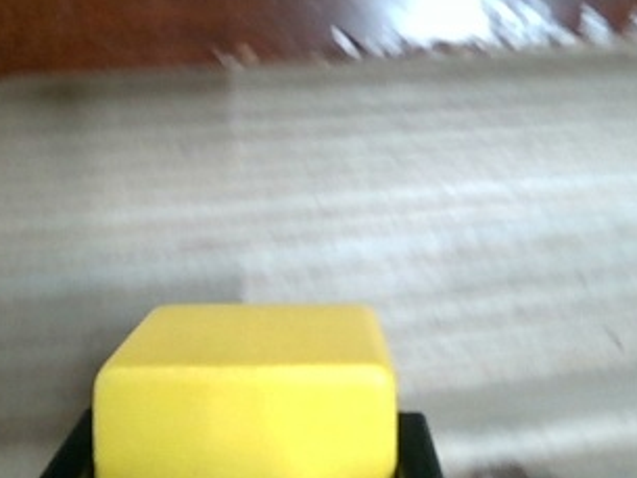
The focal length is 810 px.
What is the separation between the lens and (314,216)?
0.859 ft

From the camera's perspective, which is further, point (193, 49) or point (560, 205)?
point (560, 205)

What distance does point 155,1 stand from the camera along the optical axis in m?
0.16

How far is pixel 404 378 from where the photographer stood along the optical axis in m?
0.27

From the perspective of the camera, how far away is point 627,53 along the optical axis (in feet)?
0.88

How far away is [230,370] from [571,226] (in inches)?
6.62

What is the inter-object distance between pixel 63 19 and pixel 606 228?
19.4 cm

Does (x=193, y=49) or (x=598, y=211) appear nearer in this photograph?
(x=193, y=49)

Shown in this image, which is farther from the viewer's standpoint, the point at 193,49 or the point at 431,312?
the point at 431,312

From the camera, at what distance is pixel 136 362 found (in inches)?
5.68

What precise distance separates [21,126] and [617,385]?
209 mm

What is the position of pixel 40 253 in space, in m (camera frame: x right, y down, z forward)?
(-0.086, 0.004, 0.251)

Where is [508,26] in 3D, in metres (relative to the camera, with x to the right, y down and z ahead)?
(0.041, -0.046, 0.172)

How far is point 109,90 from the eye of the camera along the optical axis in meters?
0.25

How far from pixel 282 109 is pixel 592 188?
0.11 metres

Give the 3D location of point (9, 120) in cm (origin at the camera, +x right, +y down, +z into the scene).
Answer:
(-9.5, -3.7, 24.4)

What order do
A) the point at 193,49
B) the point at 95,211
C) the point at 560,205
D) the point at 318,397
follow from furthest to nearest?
the point at 560,205, the point at 95,211, the point at 193,49, the point at 318,397

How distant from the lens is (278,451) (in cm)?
14.4

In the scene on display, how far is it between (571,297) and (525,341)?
0.85 inches

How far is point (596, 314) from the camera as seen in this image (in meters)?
0.28

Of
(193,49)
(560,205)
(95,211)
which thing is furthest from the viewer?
(560,205)

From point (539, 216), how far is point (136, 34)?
0.16 metres

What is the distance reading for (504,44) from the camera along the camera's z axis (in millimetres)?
173
